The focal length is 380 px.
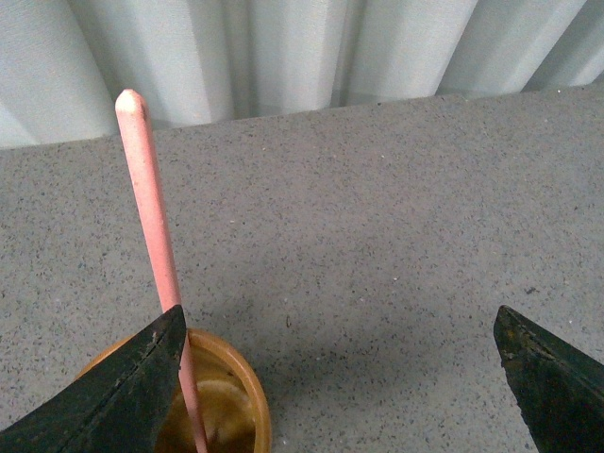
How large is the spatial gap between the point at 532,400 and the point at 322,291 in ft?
0.703

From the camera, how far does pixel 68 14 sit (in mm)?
279

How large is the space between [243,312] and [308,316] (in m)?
0.049

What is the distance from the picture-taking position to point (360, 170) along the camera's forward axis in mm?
359

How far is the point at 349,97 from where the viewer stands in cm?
46.5

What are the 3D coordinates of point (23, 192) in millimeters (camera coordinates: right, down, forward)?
(-239, -33, 318)

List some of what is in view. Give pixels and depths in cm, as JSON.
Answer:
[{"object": "chopstick", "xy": [150, 208], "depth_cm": 11.1}]

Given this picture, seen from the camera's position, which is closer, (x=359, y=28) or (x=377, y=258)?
(x=377, y=258)

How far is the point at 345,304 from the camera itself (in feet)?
0.959

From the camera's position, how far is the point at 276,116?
0.385 meters

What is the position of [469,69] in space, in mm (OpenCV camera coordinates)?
(200, -194, 446)

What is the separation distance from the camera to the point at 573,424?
2.92 inches

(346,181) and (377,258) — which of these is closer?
(377,258)

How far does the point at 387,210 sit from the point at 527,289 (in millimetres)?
133

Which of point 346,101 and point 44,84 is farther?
point 346,101

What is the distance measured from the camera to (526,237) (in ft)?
1.104

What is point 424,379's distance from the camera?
0.270 metres

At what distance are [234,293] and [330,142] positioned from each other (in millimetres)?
180
